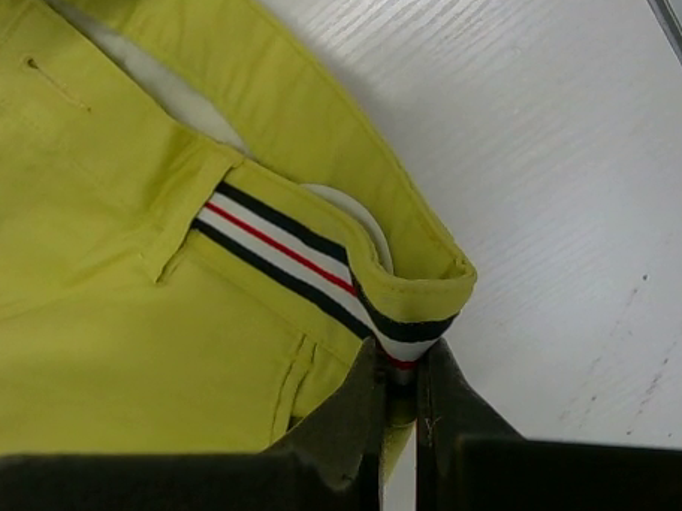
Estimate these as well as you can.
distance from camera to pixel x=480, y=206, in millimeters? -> 233
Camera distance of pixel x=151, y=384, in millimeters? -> 245
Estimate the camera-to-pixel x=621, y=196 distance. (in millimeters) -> 228
